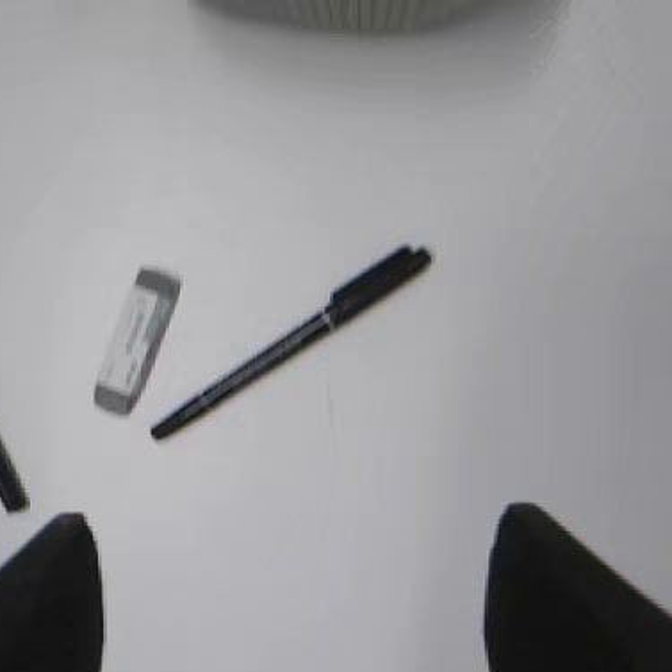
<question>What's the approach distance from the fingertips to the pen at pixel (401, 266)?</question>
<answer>Around 241 millimetres</answer>
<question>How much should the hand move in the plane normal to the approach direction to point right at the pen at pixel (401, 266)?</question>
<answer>47 millimetres right / 25 millimetres down</answer>
